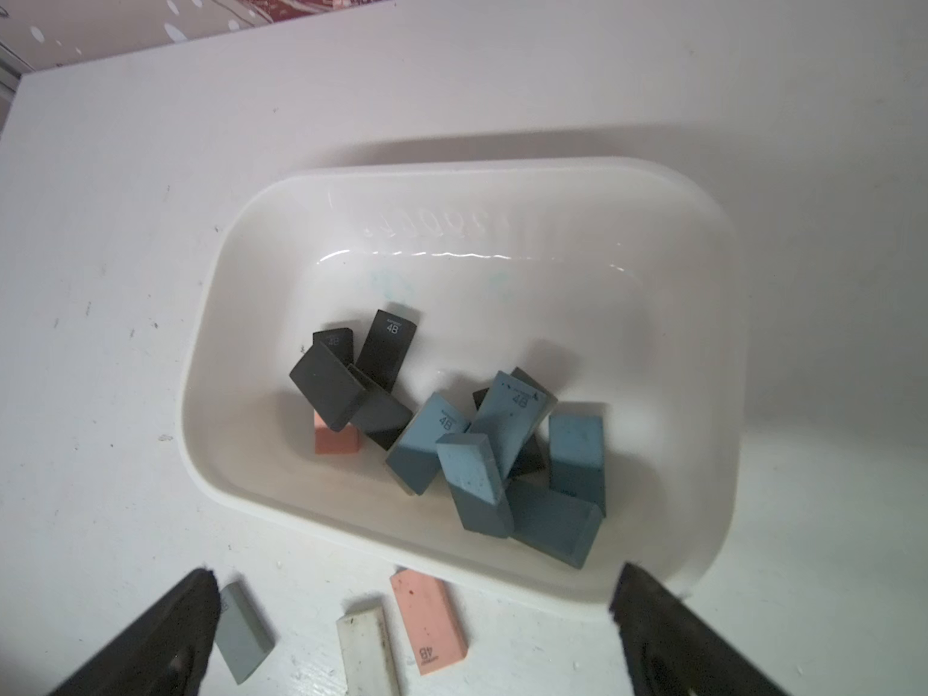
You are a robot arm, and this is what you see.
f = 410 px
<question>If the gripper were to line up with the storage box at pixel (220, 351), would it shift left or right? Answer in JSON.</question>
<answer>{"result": "left"}</answer>
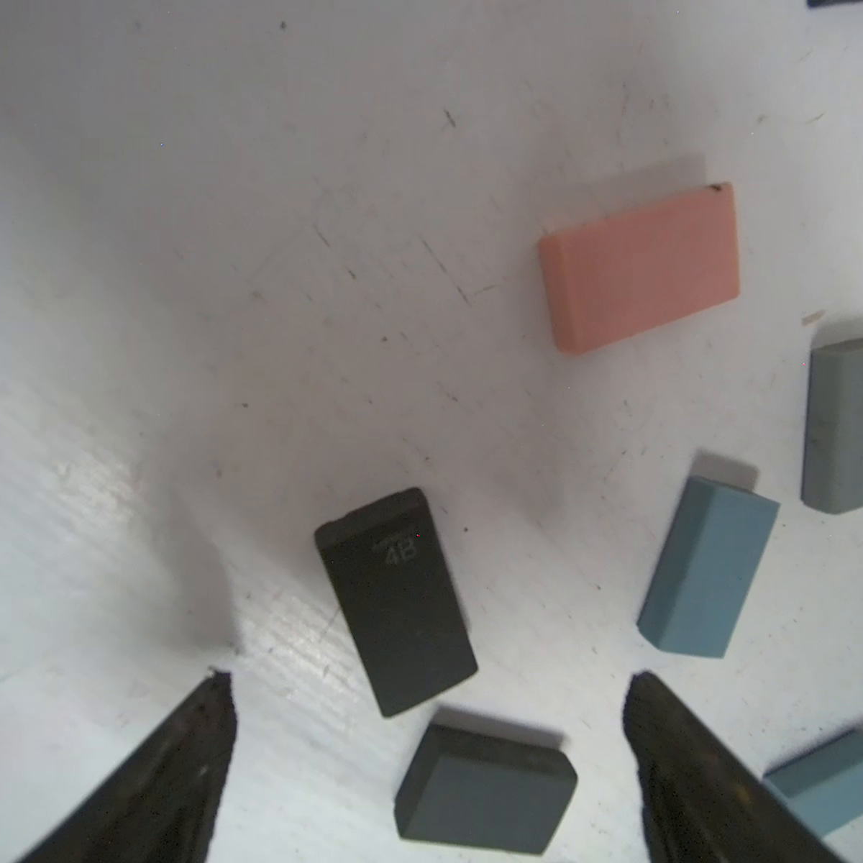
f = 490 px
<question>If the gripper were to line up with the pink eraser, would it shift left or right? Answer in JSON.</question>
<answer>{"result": "right"}</answer>
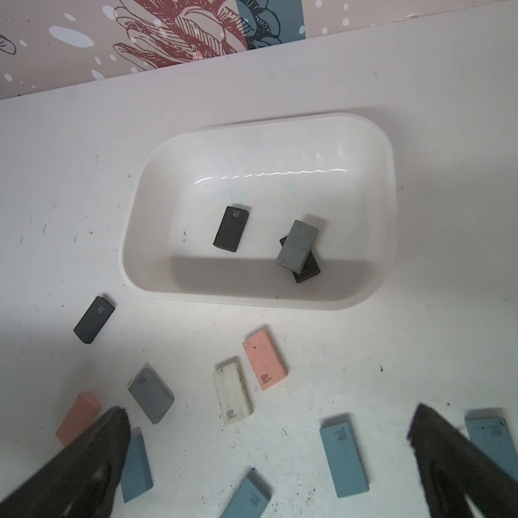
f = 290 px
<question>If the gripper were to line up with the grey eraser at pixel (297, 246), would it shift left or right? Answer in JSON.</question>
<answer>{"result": "right"}</answer>
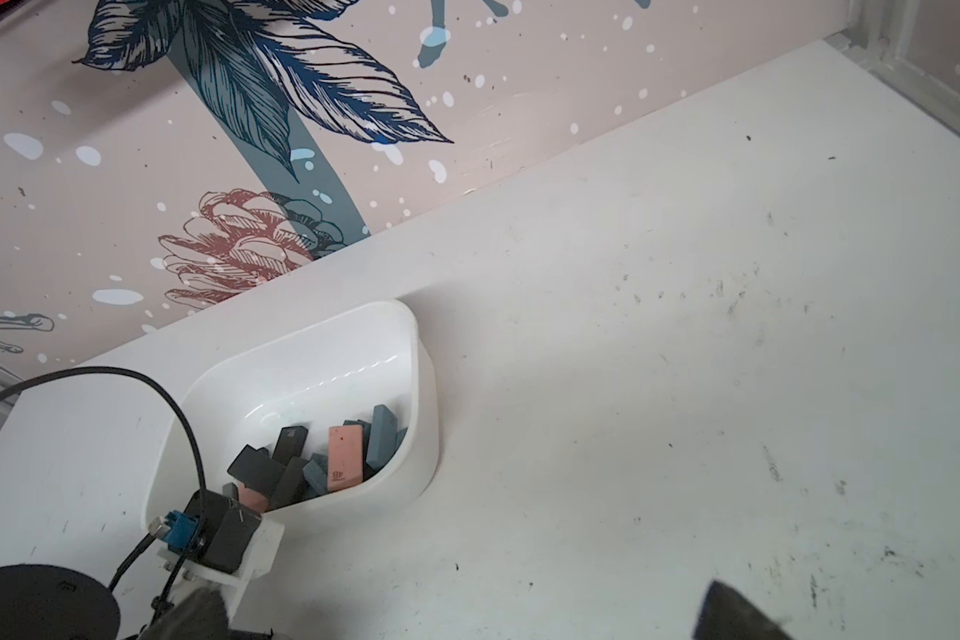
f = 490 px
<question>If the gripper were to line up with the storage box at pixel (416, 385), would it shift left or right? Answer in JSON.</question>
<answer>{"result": "left"}</answer>
